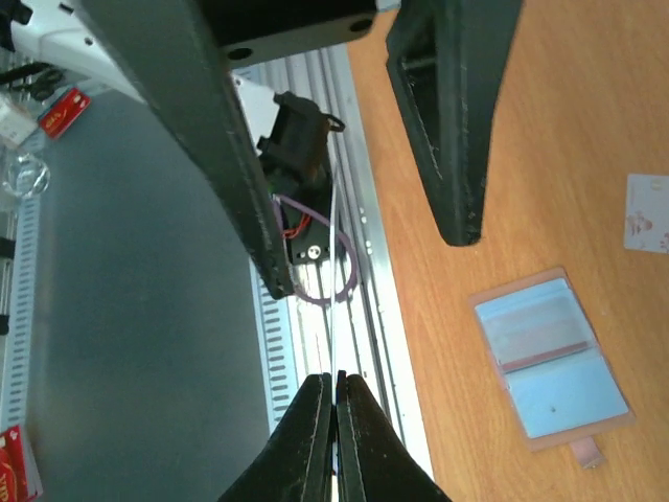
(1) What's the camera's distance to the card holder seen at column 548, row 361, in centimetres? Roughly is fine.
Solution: 41 cm
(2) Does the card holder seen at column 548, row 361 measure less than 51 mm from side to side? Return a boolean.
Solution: False
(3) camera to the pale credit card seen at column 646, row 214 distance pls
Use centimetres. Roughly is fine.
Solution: 43 cm
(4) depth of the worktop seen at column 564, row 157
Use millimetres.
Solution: 462 mm
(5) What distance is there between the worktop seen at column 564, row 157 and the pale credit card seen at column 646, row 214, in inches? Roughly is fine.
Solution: 4 in
